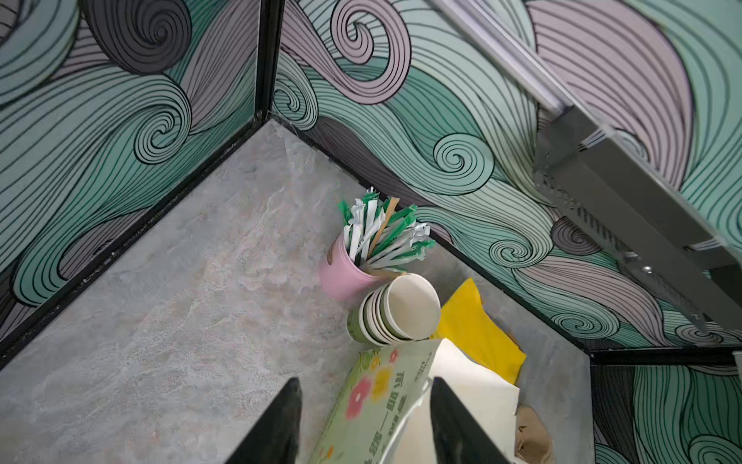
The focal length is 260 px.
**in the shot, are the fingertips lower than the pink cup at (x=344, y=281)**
yes

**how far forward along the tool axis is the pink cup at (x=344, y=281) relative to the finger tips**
12.3 in

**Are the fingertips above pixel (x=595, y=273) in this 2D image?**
no

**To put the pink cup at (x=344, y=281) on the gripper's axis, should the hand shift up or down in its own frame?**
down

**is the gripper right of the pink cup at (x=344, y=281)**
yes

